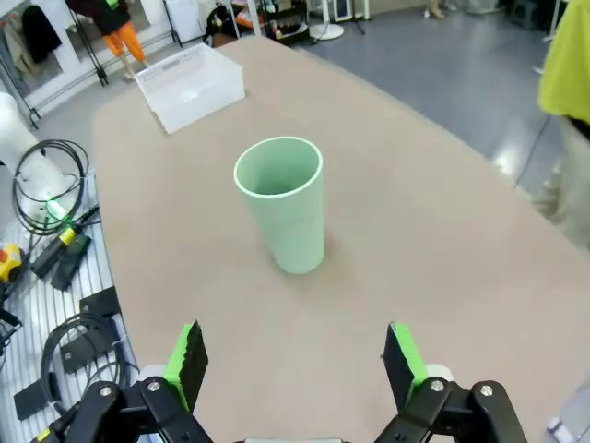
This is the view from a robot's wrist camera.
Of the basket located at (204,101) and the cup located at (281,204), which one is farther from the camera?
the basket
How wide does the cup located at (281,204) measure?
around 7.7 cm
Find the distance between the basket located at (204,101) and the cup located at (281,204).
around 45.9 cm
